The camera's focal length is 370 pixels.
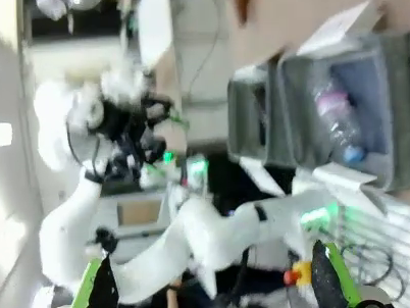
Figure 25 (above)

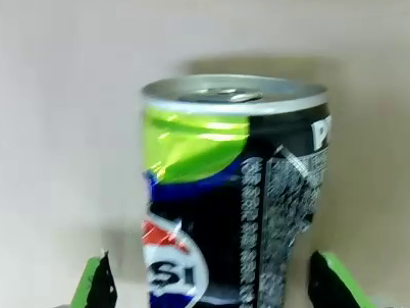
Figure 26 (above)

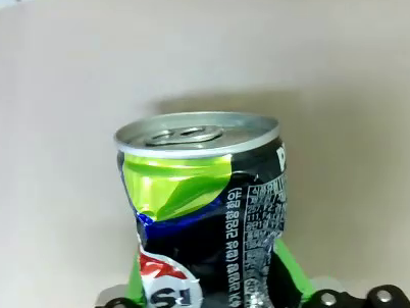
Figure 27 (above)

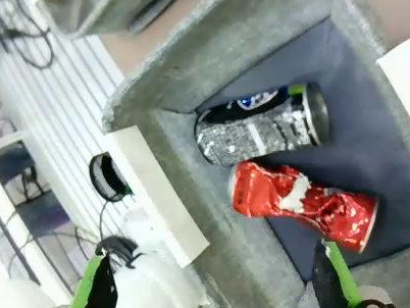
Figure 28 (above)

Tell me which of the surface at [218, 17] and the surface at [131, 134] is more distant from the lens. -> The surface at [131, 134].
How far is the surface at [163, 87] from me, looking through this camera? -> 28.1 cm.
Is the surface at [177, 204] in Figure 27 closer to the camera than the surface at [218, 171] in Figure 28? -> Yes.
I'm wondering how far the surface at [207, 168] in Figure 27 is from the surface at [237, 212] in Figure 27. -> 1.6 cm.
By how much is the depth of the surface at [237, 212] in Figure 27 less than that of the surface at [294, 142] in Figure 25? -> 55.0 cm.
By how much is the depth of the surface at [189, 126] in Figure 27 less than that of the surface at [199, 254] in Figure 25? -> 74.8 cm.
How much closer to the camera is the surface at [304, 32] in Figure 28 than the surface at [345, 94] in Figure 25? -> 34.8 cm.
